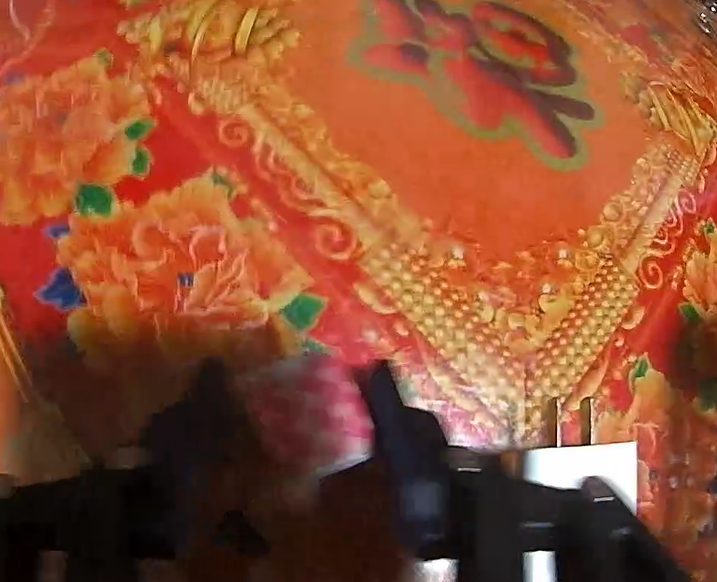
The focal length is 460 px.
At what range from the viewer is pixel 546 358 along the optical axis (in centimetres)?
16.1

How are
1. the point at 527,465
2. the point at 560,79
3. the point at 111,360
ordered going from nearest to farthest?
the point at 527,465 < the point at 111,360 < the point at 560,79

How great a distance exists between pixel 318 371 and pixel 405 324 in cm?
3.5

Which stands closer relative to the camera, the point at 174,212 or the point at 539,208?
the point at 174,212

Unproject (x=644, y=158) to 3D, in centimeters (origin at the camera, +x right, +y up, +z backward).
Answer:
(16.2, 6.8, -21.0)

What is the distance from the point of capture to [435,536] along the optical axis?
7.2 cm

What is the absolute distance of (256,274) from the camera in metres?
0.157

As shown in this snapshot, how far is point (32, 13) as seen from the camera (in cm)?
19.6

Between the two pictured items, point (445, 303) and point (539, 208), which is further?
point (539, 208)

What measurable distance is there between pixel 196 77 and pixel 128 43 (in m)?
0.053

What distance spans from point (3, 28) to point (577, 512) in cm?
35.9

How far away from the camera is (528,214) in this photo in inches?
7.23

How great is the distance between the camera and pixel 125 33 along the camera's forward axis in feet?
0.638

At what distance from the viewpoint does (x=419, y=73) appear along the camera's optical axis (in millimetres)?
206

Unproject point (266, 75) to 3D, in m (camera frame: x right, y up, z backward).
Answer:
(-0.041, 0.100, -0.192)

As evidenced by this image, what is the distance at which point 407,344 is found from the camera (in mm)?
156

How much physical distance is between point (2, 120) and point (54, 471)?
0.173 m

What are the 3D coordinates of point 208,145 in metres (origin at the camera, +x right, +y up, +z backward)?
(-0.061, 0.060, -0.174)

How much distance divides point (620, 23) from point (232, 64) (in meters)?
0.297

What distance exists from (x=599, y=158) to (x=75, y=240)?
0.244 m

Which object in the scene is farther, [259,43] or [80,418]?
[259,43]

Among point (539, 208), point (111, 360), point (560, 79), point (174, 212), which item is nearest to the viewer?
point (111, 360)

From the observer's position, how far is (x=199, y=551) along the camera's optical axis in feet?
0.398
